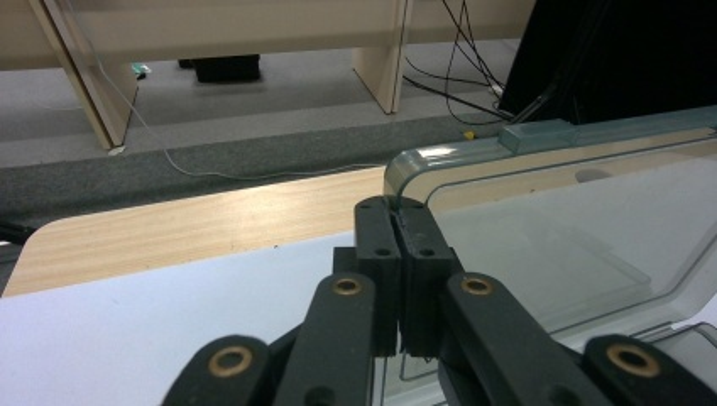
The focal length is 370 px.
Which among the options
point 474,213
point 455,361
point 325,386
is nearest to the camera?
point 325,386

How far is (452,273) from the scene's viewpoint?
0.08 meters

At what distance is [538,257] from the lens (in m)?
0.18

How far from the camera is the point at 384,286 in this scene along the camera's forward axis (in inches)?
3.08

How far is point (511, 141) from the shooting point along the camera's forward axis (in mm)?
129

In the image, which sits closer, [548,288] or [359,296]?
[359,296]

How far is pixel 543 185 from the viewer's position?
15.2 cm

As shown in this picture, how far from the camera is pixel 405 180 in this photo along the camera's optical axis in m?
0.12

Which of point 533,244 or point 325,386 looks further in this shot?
point 533,244

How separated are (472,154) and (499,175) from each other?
0.02m

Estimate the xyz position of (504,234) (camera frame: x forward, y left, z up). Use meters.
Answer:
(0.162, -0.065, -0.014)

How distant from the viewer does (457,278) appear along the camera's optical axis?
0.237 feet

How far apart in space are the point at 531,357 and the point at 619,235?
0.18 m

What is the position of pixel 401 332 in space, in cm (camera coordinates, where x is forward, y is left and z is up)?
(8.3, -1.0, -2.9)

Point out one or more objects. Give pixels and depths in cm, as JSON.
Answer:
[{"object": "lid", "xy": [574, 246], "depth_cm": 18.3}]

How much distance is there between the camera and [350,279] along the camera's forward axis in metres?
0.07

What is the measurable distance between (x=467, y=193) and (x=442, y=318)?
6.7 cm
